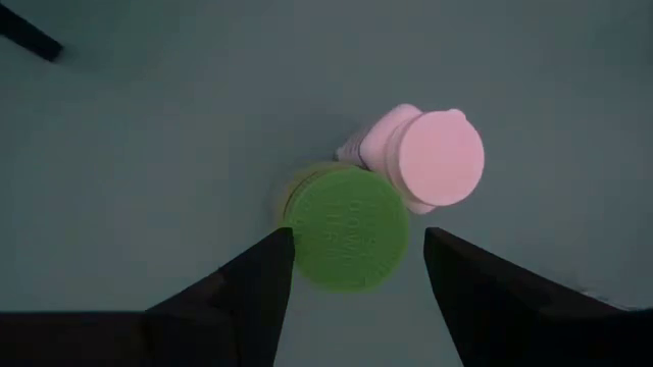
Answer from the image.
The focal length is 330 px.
Input: Which has the larger distance to the camera, the point at (7, 142) or the point at (324, 281)? Answer in a sentence.
Output: When the point at (7, 142) and the point at (324, 281) are compared by camera distance, the farther is the point at (7, 142).
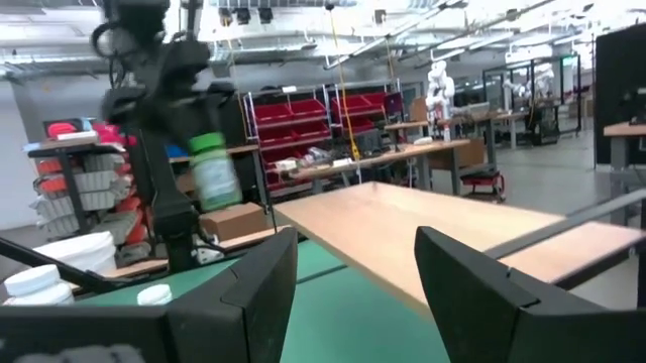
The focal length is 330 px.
Input: Which has the larger distance to the camera, the point at (464, 49) or the point at (232, 291)? Answer in a sentence.
Output: When the point at (464, 49) and the point at (232, 291) are compared by camera distance, the farther is the point at (464, 49).
